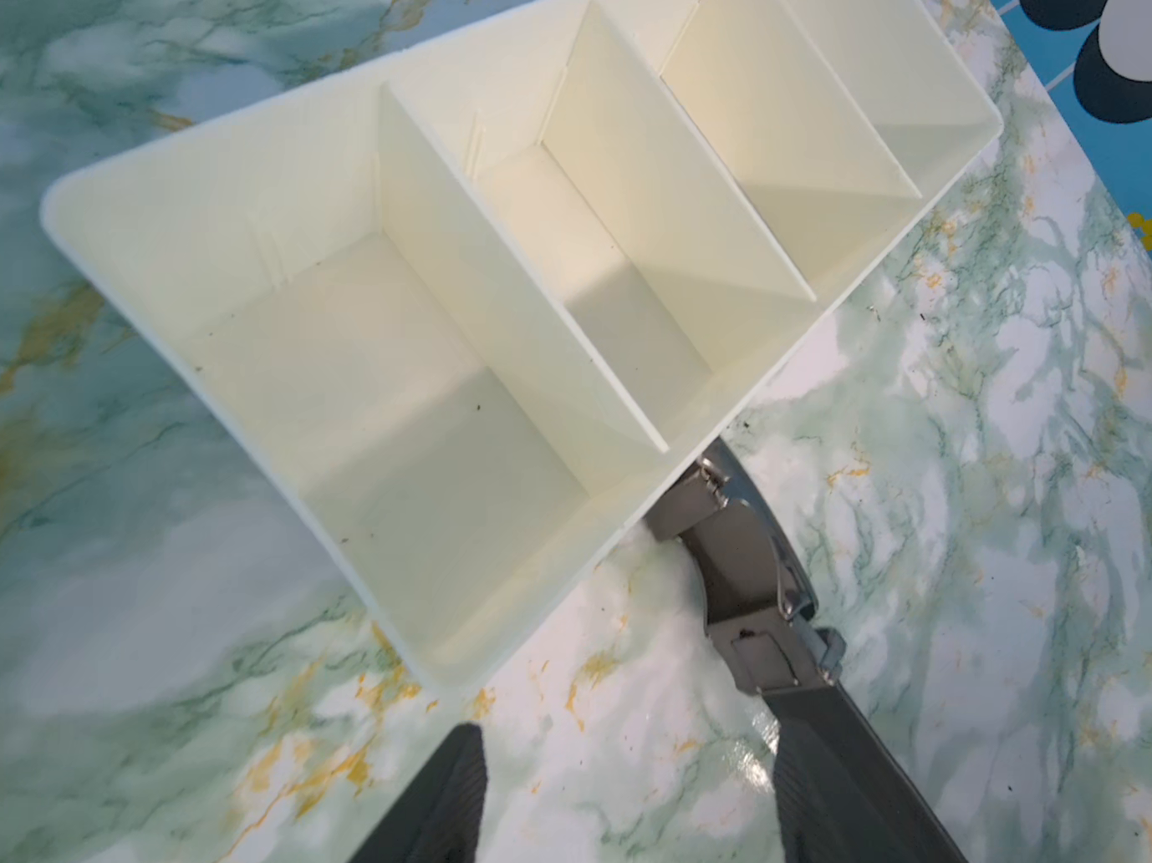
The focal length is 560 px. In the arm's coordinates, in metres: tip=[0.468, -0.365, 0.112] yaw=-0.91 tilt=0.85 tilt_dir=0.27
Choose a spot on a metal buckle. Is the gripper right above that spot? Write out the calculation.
Metal buckle: pixel (779, 652)
Going straight down, the gripper lands at: (499, 698)
Offset right in the picture ≈ 0.086 m
Offset up in the picture ≈ 0.013 m
Picture right, in the arm's axes = (cos(yaw), sin(yaw)) = (cos(-0.91), sin(-0.91)) = (0.614, -0.790)
Picture up, in the arm's axes = (-sin(yaw), cos(yaw)) = (0.790, 0.614)
Move = offset right × picture right + offset up × picture up = 0.086 × (0.614, -0.790) + 0.013 × (0.790, 0.614) = (0.063, -0.060) m
Goal = tip + move = (0.468, -0.365) + (0.063, -0.060) = (0.531, -0.425) m
Distance to move = √(0.063² + (-0.060)²) = 0.087 m
Lined up (within 0.02 m)? 0.087 ≥ 0.02, so no
